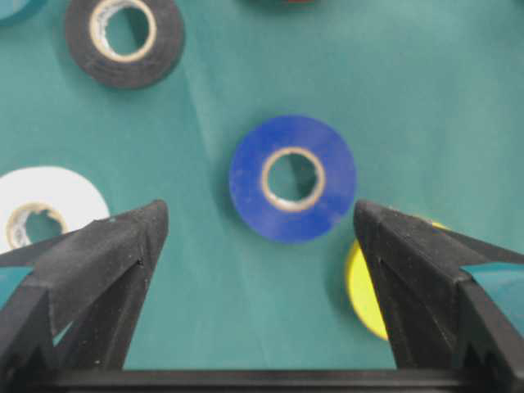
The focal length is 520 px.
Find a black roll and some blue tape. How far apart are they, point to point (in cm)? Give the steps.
Black roll: pixel (164, 48), depth ≈ 29.9 cm
Blue tape: pixel (246, 180), depth ≈ 30.8 cm
Offset across the image ≈ 8.9 cm
Depth offset = 30.8 − 29.9 = 0.9 cm
Straight-line distance = √(offset across the image² + depth offset²) = √(8.9² + 0.9²) = 8.9 cm
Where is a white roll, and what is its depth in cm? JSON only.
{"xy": [65, 191], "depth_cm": 30.5}
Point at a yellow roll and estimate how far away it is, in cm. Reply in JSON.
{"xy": [360, 286], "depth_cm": 31.1}
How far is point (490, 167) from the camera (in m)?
0.324
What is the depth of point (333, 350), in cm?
33.3
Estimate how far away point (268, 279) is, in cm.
32.9
